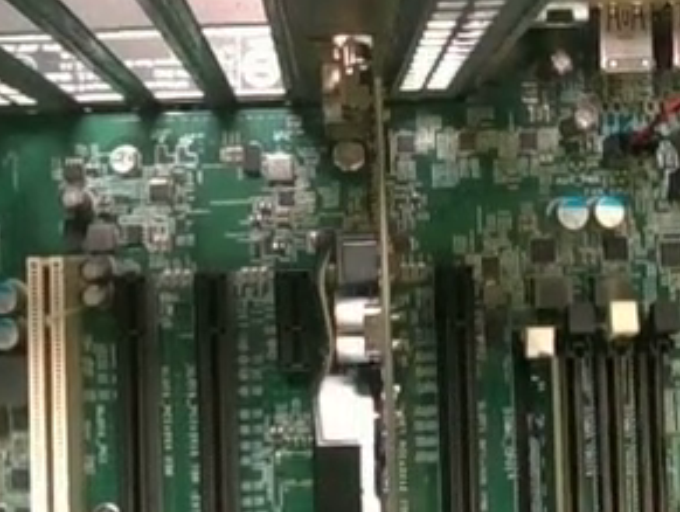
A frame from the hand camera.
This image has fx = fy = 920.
Comparing the surface at (466, 19) with the surface at (466, 188), the nearer to the camera is the surface at (466, 19).
The range from the camera to the surface at (211, 75) is 21.0 centimeters.
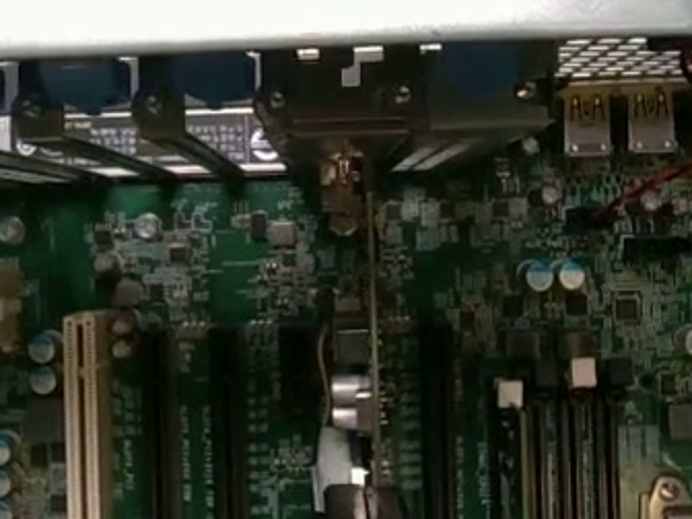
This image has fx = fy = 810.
The range from the camera to the surface at (285, 281) is 24.4 centimeters.
